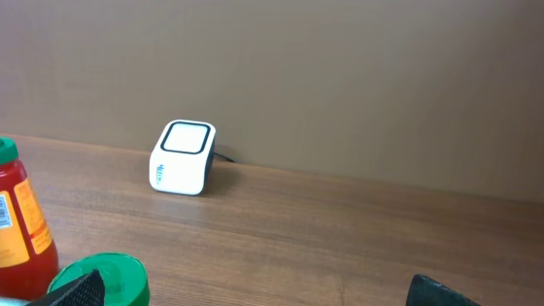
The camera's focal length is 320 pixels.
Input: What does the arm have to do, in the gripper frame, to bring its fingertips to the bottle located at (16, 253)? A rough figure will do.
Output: Left: 21 centimetres, then down: 11 centimetres, then forward: 15 centimetres.
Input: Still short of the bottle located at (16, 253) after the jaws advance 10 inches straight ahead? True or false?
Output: False.
